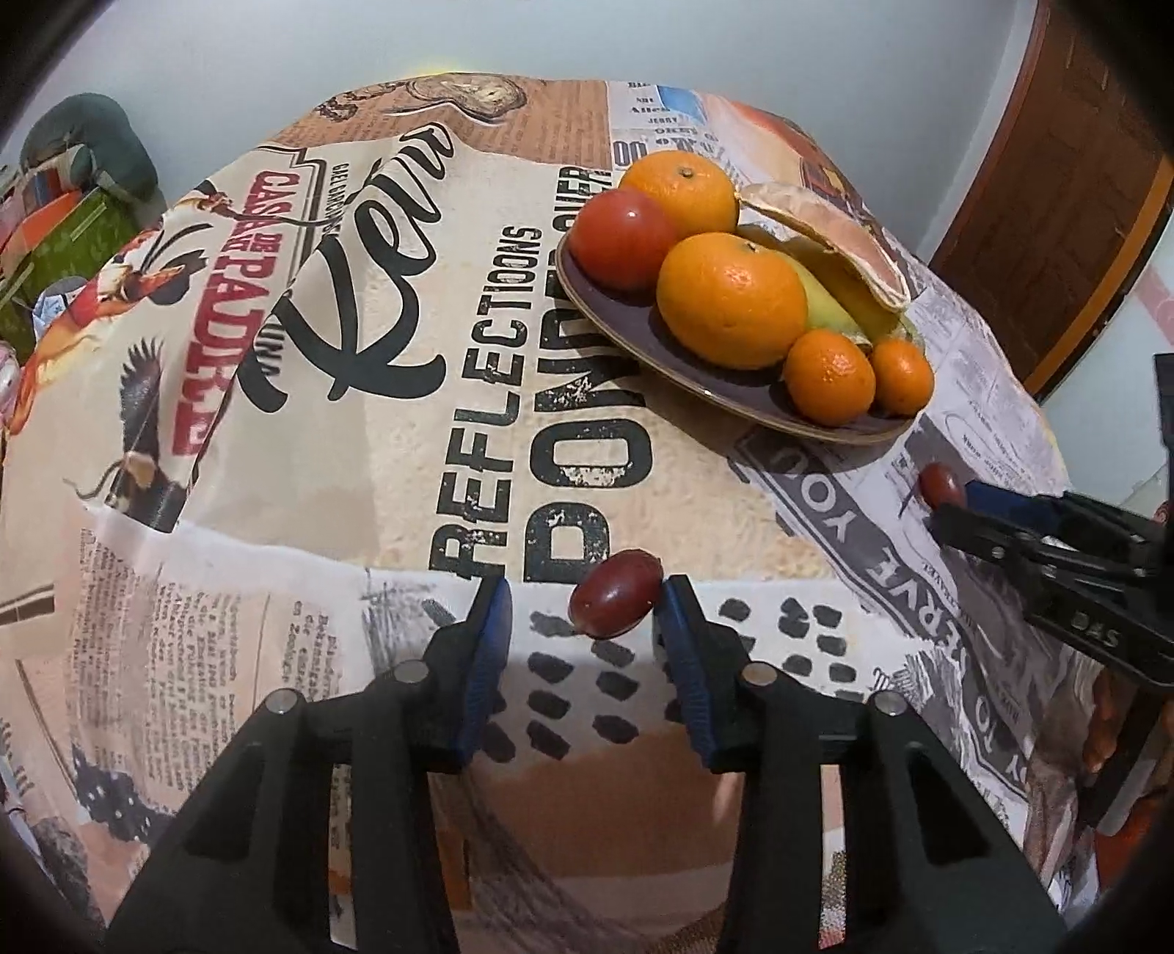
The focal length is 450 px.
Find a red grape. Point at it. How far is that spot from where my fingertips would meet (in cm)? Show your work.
Where the fingertips would meet: pixel (587, 590), depth ≈ 13.1 cm
Red grape: pixel (615, 593), depth ≈ 11.4 cm
Ahead = object depth − fingertip depth = 11.4 − 13.1 = -1.7 cm
Right of the fingertips ≈ 0.7 cm
Down from the fingertips ≈ -0.4 cm
Total distance = √(ahead² + right² + down²) = √((-1.7)² + 0.7² + (-0.4)²) = 1.9 cm
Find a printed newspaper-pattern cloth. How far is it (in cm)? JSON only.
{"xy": [367, 412], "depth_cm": 15.1}
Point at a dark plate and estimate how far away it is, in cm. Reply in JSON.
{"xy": [610, 312], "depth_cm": 17.0}
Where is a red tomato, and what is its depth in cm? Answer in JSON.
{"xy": [622, 237], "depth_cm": 17.0}
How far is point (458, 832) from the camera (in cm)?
8.2
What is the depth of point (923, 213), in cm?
138.8
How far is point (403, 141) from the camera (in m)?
0.24
